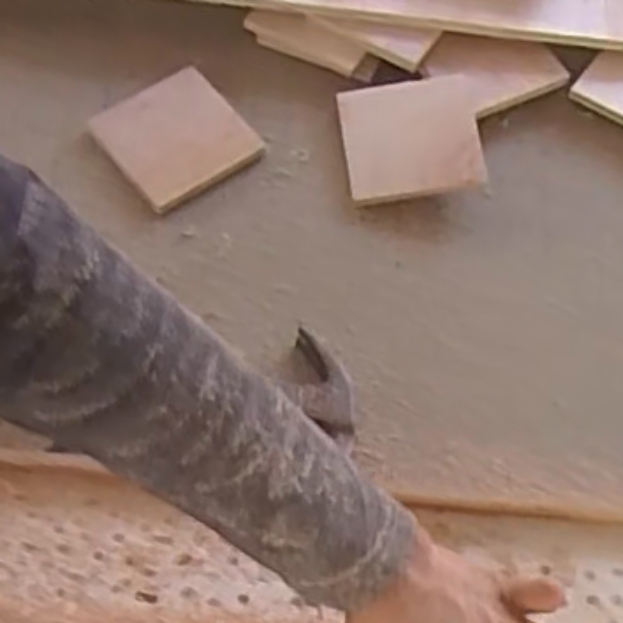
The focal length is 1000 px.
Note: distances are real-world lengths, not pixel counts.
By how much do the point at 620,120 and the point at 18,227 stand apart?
21.56 inches

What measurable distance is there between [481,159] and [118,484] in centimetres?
36.2

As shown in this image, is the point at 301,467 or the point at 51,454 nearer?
the point at 301,467

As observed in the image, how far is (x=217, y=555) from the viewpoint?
0.592 meters

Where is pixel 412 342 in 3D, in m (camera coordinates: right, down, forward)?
(0.070, 0.022, 0.700)

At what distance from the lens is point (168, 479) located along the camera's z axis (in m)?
0.436

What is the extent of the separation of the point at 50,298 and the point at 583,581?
1.236 feet

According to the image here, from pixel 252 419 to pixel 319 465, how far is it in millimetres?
45

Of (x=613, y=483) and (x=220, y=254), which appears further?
(x=220, y=254)

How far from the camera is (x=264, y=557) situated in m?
0.471

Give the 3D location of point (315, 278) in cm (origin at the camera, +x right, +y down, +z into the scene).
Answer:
(0.3, -2.3, 71.8)

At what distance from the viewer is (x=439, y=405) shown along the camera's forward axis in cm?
67.5

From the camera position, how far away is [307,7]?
0.798m

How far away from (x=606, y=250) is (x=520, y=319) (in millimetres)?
86

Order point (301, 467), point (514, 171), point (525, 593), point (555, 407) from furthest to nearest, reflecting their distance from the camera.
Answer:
point (514, 171) → point (555, 407) → point (525, 593) → point (301, 467)

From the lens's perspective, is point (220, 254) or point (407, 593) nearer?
point (407, 593)

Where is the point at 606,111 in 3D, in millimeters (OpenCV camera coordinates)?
(225, -152, 789)

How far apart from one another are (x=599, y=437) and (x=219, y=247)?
0.965ft

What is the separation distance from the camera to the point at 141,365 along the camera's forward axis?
0.405 metres

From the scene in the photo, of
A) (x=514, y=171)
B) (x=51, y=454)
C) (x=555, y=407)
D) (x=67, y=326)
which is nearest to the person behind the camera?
(x=67, y=326)

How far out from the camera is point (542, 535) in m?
0.609

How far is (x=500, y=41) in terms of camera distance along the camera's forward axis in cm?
80.3

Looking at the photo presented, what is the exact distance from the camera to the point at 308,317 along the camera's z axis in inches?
27.74
